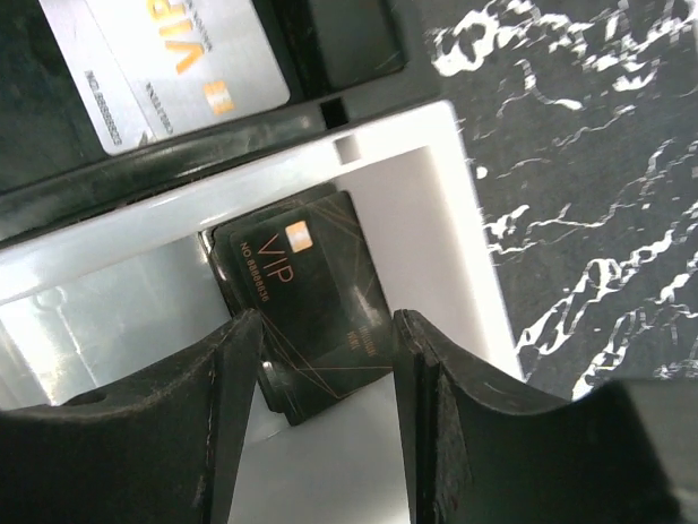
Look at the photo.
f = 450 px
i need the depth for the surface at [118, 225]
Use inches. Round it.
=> 4 inches.
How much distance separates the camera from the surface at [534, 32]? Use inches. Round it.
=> 9 inches.
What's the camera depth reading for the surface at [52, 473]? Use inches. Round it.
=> 2 inches.
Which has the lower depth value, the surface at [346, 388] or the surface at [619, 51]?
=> The surface at [346, 388].
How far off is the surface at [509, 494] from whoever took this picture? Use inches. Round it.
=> 2 inches.
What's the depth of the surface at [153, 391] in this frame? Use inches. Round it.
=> 3 inches.
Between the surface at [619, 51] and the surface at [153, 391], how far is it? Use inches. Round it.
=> 12 inches.
